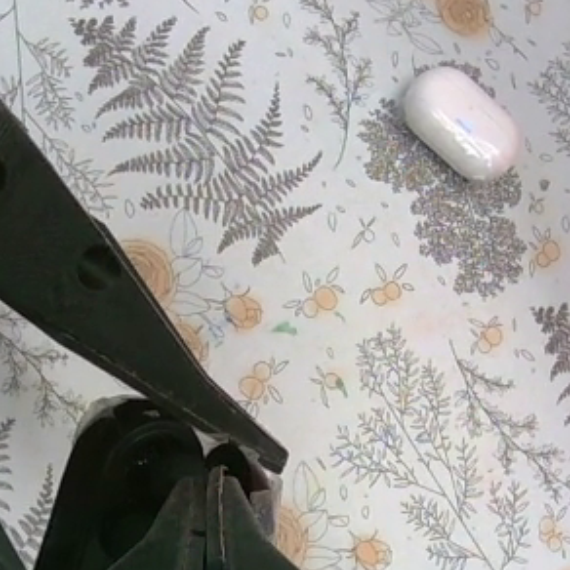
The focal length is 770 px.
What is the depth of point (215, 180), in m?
0.395
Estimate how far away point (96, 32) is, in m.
0.392
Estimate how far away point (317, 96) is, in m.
0.406
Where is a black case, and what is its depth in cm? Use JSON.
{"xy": [102, 506], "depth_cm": 15.9}
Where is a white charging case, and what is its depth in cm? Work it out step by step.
Position in the image: (463, 120)
Endpoints: (414, 80), (509, 168)
Size in the image = √((509 − 414)² + (168 − 80)²) = 129 px
Actual size ≈ 6.7 cm
Depth = focal length × actual size / size in the image = 770 × 6.7 / 129 = 40.0 cm
